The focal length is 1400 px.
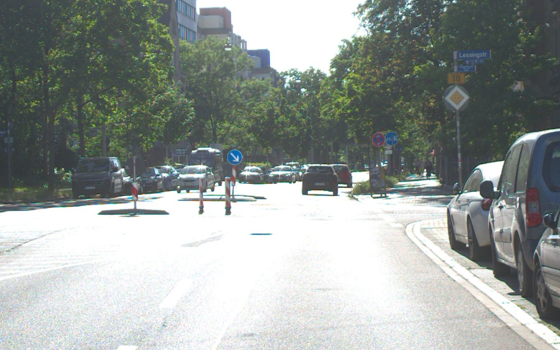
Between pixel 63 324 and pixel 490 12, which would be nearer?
pixel 63 324

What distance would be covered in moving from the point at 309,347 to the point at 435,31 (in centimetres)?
6282

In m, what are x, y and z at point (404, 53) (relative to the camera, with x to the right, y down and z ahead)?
(6.44, -6.29, 73.01)

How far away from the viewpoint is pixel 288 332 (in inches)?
491

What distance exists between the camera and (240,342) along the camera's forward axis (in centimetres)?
1186

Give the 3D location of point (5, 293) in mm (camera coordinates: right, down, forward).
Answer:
(-3083, 1317, 15807)

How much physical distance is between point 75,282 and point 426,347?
264 inches

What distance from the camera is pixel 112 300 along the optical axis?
49.6 feet

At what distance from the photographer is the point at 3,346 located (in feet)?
37.7

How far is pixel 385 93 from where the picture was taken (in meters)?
72.4

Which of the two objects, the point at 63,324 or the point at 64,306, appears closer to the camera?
the point at 63,324

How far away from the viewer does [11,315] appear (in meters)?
13.8

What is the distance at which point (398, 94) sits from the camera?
254 feet

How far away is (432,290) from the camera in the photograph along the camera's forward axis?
16467 millimetres

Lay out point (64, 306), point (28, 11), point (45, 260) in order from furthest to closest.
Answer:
1. point (28, 11)
2. point (45, 260)
3. point (64, 306)

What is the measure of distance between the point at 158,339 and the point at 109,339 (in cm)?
43

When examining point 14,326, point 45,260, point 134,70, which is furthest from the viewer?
point 134,70

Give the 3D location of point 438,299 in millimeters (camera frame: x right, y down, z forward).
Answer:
(1746, 1362, 15426)

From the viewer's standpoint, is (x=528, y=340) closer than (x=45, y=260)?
Yes

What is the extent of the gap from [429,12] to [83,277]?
5407cm

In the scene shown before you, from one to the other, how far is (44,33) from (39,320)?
4768 cm

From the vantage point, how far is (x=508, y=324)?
13.2 m

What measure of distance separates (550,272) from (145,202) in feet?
87.5
